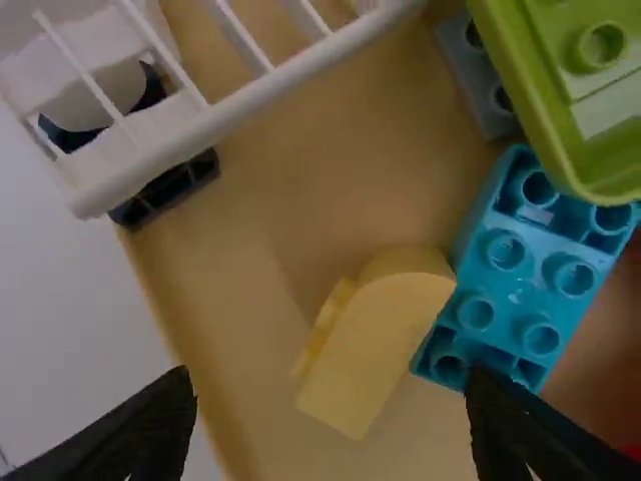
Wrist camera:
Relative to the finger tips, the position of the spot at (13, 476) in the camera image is lower.
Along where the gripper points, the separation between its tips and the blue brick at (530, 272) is 0.5in.
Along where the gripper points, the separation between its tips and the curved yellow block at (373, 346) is 0.2in.
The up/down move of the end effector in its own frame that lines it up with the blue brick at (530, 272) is 0.9in up.
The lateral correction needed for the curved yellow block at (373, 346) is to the right.
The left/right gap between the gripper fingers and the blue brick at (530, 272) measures 1.9in to the right.
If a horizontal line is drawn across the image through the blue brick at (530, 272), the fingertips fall below it.
